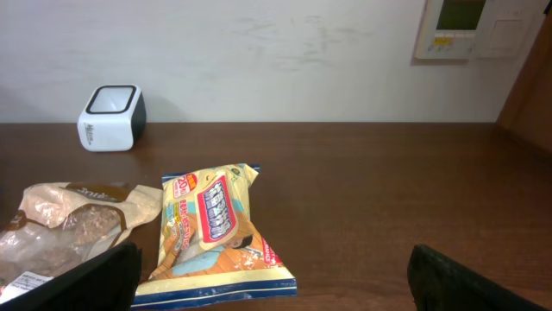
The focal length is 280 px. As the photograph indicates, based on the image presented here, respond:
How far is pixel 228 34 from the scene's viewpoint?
1.809ft

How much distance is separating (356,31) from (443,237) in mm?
416

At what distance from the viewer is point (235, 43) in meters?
0.561

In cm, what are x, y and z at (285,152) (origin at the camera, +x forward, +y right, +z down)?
(51.6, 2.3, -0.4)

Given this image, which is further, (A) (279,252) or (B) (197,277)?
(A) (279,252)

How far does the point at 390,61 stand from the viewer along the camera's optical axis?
59.7 centimetres

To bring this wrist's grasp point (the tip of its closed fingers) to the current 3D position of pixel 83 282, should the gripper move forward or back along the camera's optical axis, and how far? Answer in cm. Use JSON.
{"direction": "back", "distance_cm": 2.7}

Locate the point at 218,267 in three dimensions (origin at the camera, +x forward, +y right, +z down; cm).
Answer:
(23.3, -4.6, 9.4)

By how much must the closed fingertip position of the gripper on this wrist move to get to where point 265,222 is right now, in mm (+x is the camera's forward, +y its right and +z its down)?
(260, -10, 51)

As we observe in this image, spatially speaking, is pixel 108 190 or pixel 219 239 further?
pixel 108 190

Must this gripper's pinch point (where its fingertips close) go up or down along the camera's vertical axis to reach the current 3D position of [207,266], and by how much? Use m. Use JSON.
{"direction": "down", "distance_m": 0.058}

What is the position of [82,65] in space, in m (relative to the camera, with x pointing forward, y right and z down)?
(0.564, -0.389, -0.181)

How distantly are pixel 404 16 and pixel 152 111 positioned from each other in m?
0.563

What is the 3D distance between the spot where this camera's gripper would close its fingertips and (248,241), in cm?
16.3

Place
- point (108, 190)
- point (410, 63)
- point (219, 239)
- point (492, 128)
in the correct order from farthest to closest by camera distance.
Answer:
point (492, 128) > point (410, 63) > point (108, 190) > point (219, 239)

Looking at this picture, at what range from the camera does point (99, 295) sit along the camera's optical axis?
0.074 m

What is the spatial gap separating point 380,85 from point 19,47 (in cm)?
74.2

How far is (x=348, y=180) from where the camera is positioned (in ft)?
1.446

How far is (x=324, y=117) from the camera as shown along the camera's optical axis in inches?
25.64

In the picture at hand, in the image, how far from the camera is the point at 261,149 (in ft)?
1.721

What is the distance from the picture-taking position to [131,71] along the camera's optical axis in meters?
0.575

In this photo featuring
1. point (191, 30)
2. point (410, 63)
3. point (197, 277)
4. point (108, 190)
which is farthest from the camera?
point (410, 63)

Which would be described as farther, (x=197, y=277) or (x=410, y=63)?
(x=410, y=63)

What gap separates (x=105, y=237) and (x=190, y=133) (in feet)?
1.002

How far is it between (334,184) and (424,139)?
27.8 cm

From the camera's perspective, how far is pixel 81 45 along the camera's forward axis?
21.48 inches

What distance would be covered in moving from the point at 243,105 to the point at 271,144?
0.137 m
